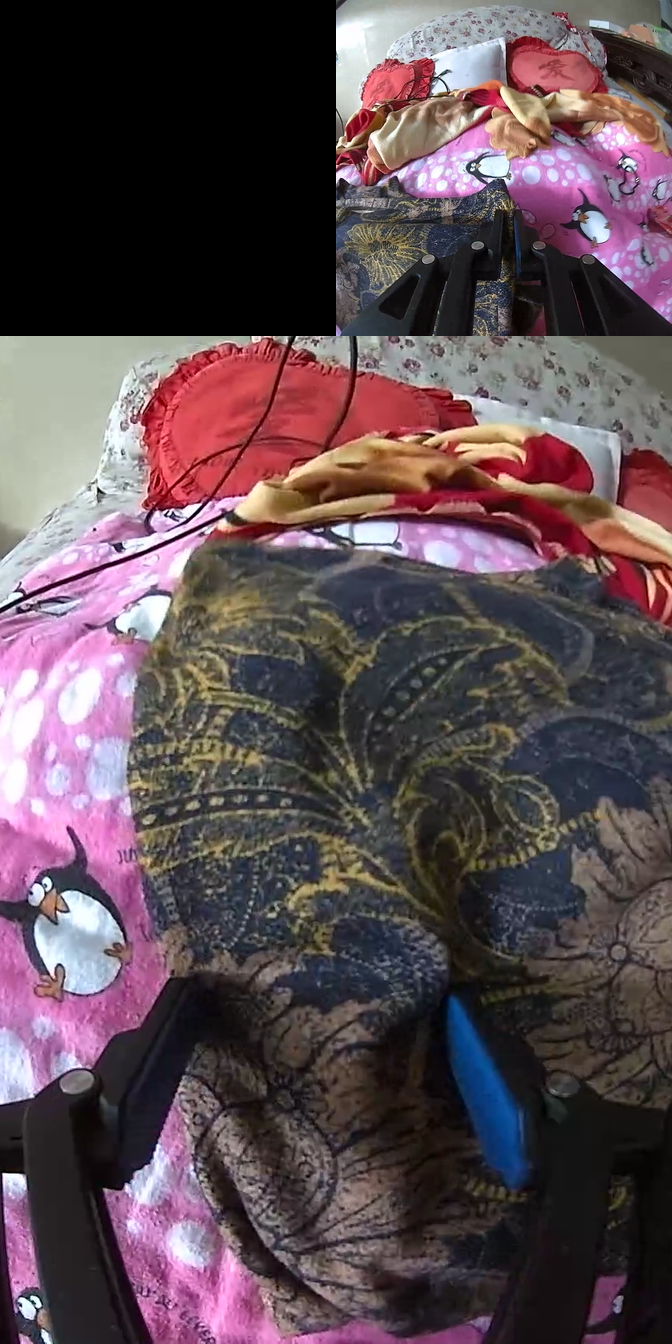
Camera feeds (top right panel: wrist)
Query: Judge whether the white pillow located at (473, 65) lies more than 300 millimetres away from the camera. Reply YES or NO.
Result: YES
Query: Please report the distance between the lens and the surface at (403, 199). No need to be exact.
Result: Somewhere near 142 millimetres.
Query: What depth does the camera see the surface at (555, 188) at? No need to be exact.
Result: Close to 151 millimetres.
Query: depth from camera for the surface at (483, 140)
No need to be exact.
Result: Close to 214 millimetres.
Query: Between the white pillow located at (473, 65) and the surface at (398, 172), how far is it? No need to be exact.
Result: About 463 millimetres apart.
